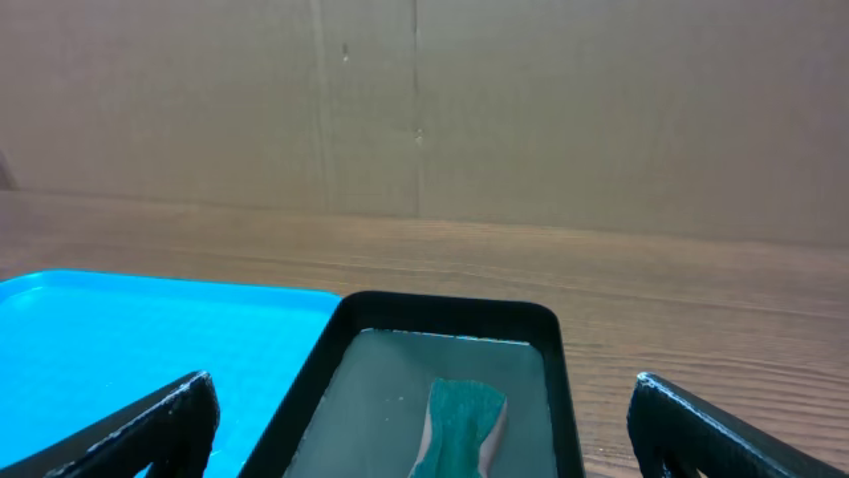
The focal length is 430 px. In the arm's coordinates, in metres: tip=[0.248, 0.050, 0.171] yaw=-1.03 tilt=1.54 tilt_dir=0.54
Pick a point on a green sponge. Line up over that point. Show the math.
Green sponge: at (458, 418)
Spot straight below the gripper: below the image
Gap right in the image ~ 0.020 m
Gap up in the image ~ 0.129 m
Image right, in the arm's axes = (cos(yaw), sin(yaw)) = (cos(-1.03), sin(-1.03)) = (0.515, -0.857)
Image up, in the arm's axes = (-sin(yaw), cos(yaw)) = (0.857, 0.515)
Move = gap right * image right + gap up * image up = 0.020 * (0.515, -0.857) + 0.129 * (0.857, 0.515) = (0.121, 0.049) m
Target = tip + move = (0.248, 0.050) + (0.121, 0.049) = (0.369, 0.099) m
Length of the move = sqrt(0.121**2 + 0.049**2) = 0.131 m
Lined up before the move (within 0.02 m)? 0.131 >= 0.02, so no
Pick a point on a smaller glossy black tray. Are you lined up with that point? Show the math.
Smaller glossy black tray: at (445, 306)
Spot straight below the gripper: below the image
Gap right in the image ~ 0.016 m
Gap up in the image ~ 0.250 m
Image right, in the arm's axes = (cos(yaw), sin(yaw)) = (cos(-1.03), sin(-1.03)) = (0.515, -0.857)
Image up, in the arm's axes = (-sin(yaw), cos(yaw)) = (0.857, 0.515)
Move = gap right * image right + gap up * image up = 0.016 * (0.515, -0.857) + 0.250 * (0.857, 0.515) = (0.222, 0.115) m
Target = tip + move = (0.248, 0.050) + (0.222, 0.115) = (0.470, 0.165) m
Length of the move = sqrt(0.222**2 + 0.115**2) = 0.250 m
Lined up (within 0.02 m)? 0.250 >= 0.02, so no
